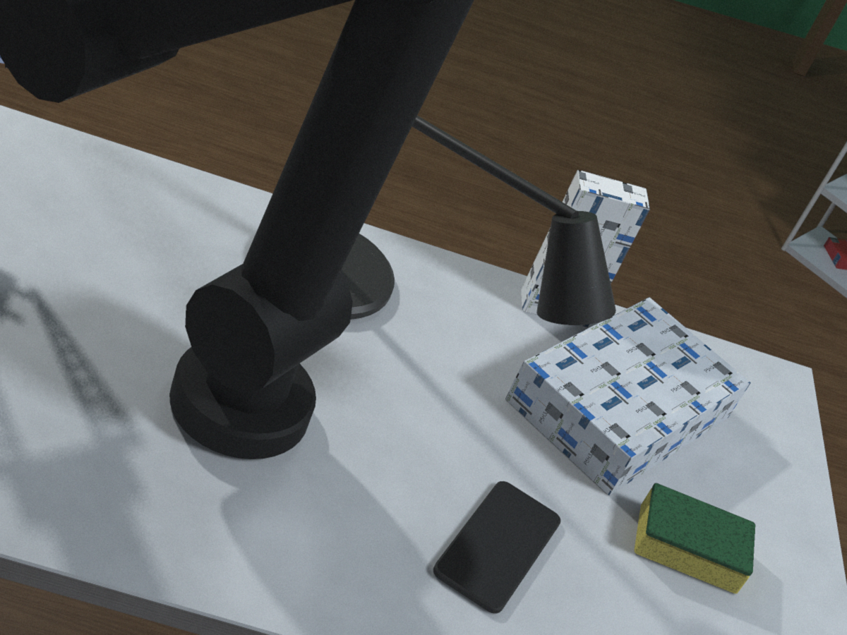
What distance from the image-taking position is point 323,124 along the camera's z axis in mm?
1086

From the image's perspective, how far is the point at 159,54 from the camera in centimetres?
113.1

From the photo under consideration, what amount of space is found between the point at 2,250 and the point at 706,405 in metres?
0.737

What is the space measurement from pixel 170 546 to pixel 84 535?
72mm

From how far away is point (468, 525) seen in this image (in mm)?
1312

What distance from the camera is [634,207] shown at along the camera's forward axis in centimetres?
149.5

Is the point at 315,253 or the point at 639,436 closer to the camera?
the point at 315,253

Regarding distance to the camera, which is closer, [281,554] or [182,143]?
[281,554]

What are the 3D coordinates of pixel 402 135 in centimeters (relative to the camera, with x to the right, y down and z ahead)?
(-1.6, -14.2, 109.6)

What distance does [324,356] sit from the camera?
1.433m

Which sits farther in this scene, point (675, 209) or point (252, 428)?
point (675, 209)

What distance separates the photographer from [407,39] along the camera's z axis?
1.017 meters

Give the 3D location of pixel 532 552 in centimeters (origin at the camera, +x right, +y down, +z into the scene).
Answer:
(10.2, 21.9, 131.2)

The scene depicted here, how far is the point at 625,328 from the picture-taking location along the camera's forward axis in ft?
5.018

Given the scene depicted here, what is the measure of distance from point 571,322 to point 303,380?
0.268 metres

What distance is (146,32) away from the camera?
1064 millimetres

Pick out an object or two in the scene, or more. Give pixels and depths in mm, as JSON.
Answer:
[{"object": "box", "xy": [626, 393], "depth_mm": 1448}]

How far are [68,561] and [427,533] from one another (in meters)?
0.329
